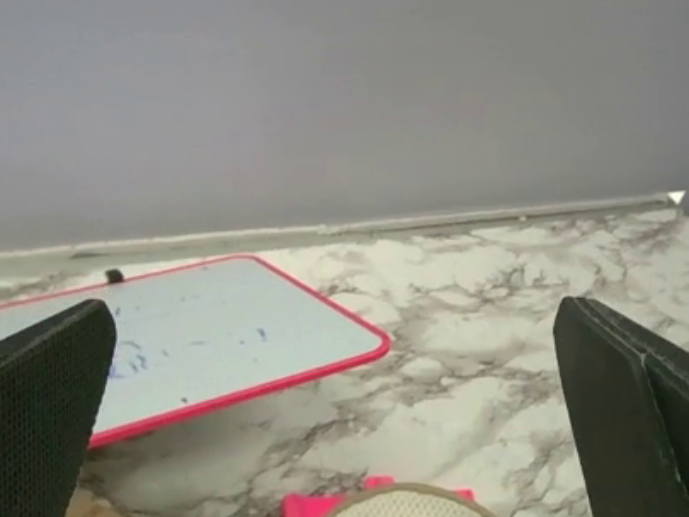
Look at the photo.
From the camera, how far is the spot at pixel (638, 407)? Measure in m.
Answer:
roughly 0.104 meters
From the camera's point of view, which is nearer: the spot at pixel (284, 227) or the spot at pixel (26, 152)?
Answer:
the spot at pixel (26, 152)
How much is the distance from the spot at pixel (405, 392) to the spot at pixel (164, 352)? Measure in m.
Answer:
roughly 0.261 meters
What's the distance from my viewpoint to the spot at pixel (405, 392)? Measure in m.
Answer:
roughly 0.692 meters
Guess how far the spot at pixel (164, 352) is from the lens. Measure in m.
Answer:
roughly 0.514 meters
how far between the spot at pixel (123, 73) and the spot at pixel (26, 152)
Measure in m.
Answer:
roughly 0.118 meters
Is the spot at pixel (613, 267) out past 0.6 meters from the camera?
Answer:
yes
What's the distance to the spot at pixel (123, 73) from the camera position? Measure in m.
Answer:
roughly 0.662 meters
